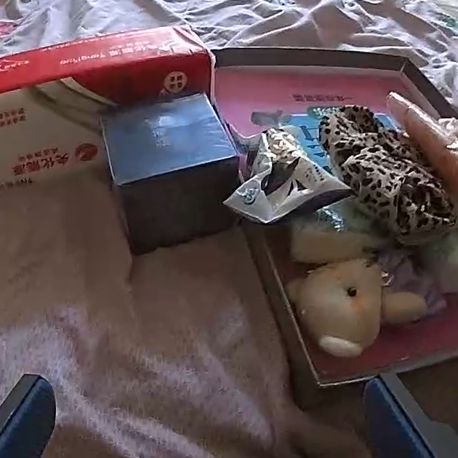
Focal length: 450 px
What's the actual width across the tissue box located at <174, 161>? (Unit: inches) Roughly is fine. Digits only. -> 3
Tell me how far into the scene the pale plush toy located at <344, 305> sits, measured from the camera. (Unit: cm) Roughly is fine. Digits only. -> 23
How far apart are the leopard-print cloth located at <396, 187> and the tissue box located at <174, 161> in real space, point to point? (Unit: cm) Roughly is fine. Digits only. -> 13
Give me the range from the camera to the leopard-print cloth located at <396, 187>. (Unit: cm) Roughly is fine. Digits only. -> 23
